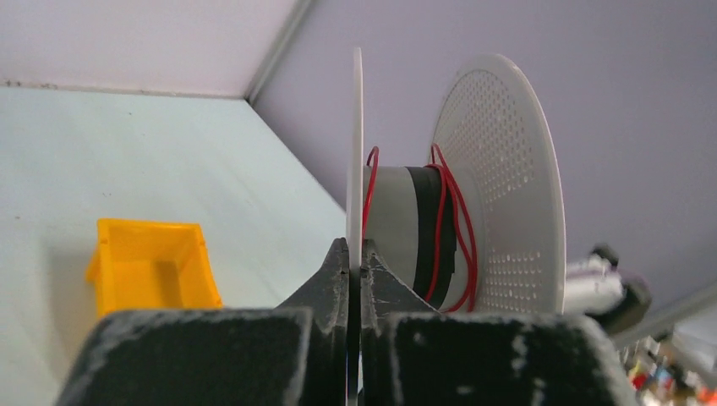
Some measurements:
From this vantage point, how far off is point (659,119) (cm)?
62.7 cm

I want to know how far the orange bin at pixel (152,262) is from point (562,76). Measure in cm.
76.6 cm

Compare the depth of point (420,387) and the orange bin at pixel (152,262). Which is farther?
the orange bin at pixel (152,262)

Give me the range from the camera to point (512,288). Measure in cm.
13.7 cm

farther from camera: point (679,299) or point (36,211)?
point (679,299)

Of point (177,278) and point (562,76), which is a longer way from the camera?
point (562,76)

Using depth, how far is point (177,278) from point (679,299) (cm)?
86.8 cm

